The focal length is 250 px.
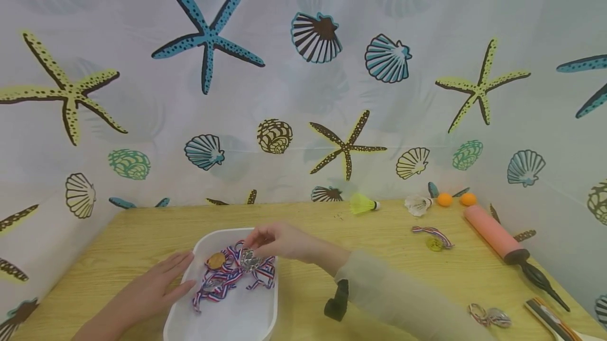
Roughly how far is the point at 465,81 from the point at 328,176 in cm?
40.1

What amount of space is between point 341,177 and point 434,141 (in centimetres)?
25.9

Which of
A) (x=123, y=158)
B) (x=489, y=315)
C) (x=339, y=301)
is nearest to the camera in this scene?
(x=339, y=301)

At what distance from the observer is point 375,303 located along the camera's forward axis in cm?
33.0

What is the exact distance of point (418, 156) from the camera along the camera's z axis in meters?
0.66

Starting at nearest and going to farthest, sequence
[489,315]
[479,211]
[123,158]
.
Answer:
1. [489,315]
2. [123,158]
3. [479,211]

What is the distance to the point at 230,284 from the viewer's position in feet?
1.59

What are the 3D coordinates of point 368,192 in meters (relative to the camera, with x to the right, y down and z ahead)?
(0.135, 0.075, 0.710)

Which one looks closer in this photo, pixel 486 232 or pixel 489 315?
pixel 489 315

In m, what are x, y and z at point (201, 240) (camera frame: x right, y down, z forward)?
(-0.237, 0.159, 0.502)

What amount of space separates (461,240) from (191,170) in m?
0.69

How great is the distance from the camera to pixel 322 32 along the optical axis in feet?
1.54

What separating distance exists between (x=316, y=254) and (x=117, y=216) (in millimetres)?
603

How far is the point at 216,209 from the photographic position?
68.1 centimetres

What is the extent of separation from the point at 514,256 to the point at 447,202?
20.7 centimetres

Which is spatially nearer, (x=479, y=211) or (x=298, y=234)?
(x=298, y=234)

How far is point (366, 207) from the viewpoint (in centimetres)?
67.3

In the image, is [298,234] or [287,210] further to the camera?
[287,210]

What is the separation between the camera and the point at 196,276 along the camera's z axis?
475mm

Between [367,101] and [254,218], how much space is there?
1.405 feet

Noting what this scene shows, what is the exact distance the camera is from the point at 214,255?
1.751 feet

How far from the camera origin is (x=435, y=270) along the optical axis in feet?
1.75

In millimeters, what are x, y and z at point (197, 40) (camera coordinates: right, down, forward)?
(-227, -262, 465)
